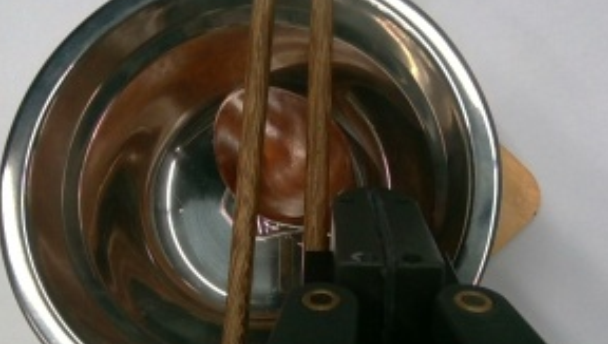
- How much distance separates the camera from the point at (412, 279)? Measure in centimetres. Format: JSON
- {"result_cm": 7.5}
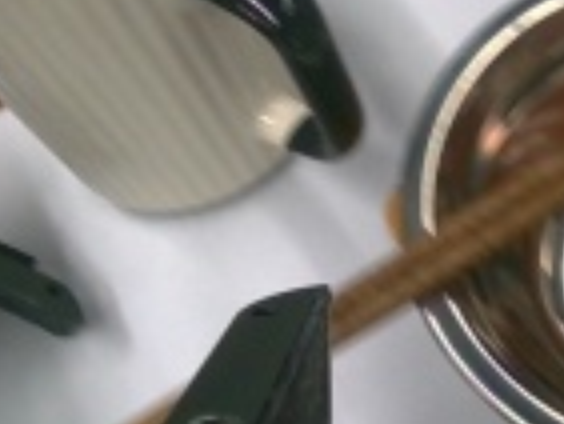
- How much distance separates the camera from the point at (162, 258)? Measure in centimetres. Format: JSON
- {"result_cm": 26.5}
